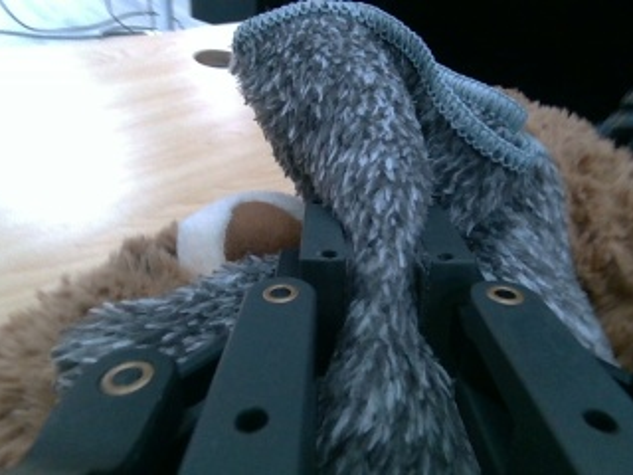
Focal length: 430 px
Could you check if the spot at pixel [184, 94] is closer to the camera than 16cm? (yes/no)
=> no
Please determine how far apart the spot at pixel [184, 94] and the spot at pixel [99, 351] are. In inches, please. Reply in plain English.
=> Taking depth into account, the spot at pixel [184, 94] and the spot at pixel [99, 351] are 13.3in apart.
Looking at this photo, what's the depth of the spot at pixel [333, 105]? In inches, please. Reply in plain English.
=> The camera sees the spot at pixel [333, 105] at a depth of 3.9in.
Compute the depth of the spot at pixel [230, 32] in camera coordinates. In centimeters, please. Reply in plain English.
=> The spot at pixel [230, 32] sits 51.5cm from the camera.
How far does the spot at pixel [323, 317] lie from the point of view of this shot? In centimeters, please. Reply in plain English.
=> From where the picture was taken, the spot at pixel [323, 317] is about 8.3cm away.
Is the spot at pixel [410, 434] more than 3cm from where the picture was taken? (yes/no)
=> yes
